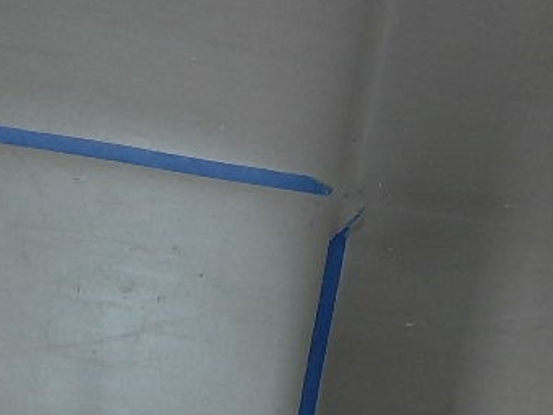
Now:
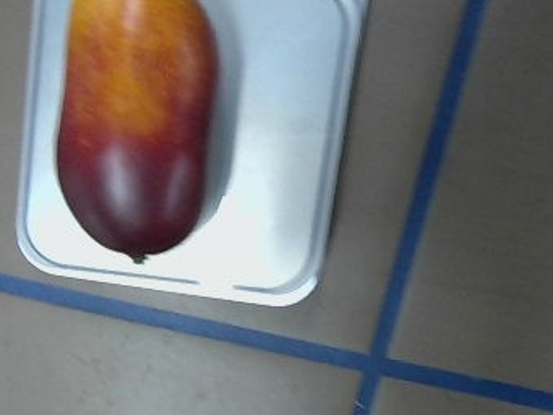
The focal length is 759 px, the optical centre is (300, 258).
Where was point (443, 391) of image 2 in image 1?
[8, 146]
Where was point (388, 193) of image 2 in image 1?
out of view
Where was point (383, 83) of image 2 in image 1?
out of view
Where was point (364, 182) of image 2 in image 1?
out of view
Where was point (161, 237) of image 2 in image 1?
out of view
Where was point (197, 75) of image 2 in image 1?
out of view
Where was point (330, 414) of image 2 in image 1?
out of view
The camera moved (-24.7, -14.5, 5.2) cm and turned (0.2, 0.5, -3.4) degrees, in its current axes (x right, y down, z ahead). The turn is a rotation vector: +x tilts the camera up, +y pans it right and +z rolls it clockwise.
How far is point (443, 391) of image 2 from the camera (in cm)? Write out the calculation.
Match in image 1: (8, 146)
Lens distortion: small
Corrected for the turn = (8, 146) rotated by (-0.2, -0.5, 3.4) degrees = (8, 131)
Parallax in x = 8 - 443 = -435 px
Pixels from centre = 8 - 300 = -292 px
Depth = (focal length * move right - pixels from centre * move ahead) / parallax = (759 * (-24.7) - (-292) * 5.2) / (-435) = (-18747.3 - (-1518.4)) / (-435) = -17228.9 / (-435) = 39.6 cm
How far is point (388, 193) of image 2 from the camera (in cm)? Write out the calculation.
Match in image 1: out of view, so can't triangulate
Depth by eye ~ 37.5 cm
